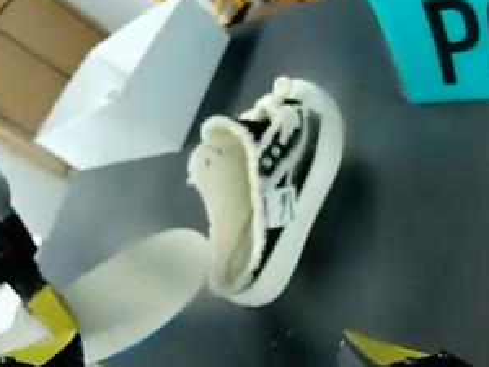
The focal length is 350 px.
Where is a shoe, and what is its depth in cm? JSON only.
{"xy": [264, 183], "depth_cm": 29.3}
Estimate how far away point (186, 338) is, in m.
0.373
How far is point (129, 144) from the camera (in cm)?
58.9
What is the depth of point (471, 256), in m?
0.222
